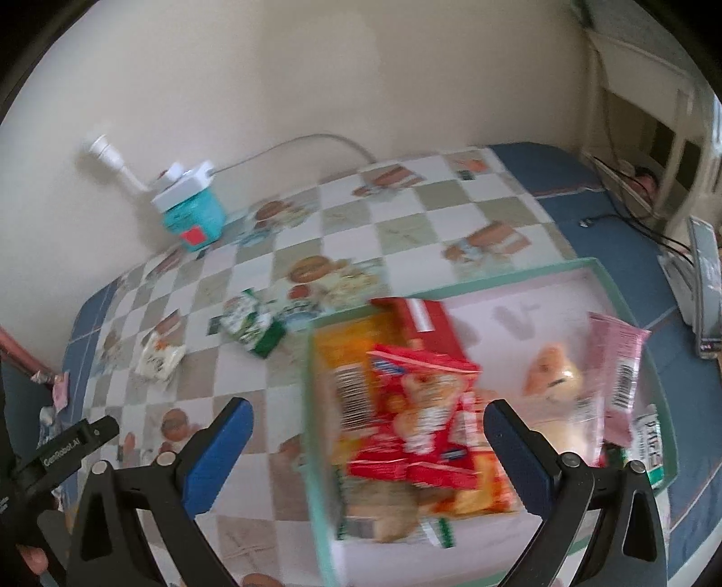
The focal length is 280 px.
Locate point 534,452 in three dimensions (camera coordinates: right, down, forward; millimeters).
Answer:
(51, 40, 65)

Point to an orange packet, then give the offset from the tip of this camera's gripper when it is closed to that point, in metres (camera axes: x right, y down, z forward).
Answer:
[348, 361], offset (-0.013, -0.006, 0.061)

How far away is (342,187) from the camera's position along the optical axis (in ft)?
1.269

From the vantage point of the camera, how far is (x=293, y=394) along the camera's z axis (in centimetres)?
23.6

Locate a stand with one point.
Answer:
[680, 292]

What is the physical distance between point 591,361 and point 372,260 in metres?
0.237

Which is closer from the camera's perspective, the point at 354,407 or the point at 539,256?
the point at 354,407

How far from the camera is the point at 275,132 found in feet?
1.113

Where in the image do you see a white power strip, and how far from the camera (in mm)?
(183, 185), 311 mm

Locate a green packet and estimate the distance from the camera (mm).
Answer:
(251,325), 255 mm

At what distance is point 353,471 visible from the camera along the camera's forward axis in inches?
5.03

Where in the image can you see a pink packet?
[623,361]

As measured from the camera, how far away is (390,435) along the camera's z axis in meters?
0.129

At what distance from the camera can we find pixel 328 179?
15.97 inches

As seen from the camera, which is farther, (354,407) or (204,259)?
(204,259)

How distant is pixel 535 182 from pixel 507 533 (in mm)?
423

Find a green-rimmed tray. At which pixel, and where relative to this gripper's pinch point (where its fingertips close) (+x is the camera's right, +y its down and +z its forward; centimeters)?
[497,281], offset (11.5, -6.9, 9.4)

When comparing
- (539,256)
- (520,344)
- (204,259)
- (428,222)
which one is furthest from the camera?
(204,259)

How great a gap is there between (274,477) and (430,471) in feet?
0.469

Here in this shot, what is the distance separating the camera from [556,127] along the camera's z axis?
347mm

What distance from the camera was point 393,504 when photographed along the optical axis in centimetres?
15.3

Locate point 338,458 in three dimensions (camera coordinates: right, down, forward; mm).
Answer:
(-20, 104, 188)

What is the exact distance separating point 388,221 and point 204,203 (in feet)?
0.960
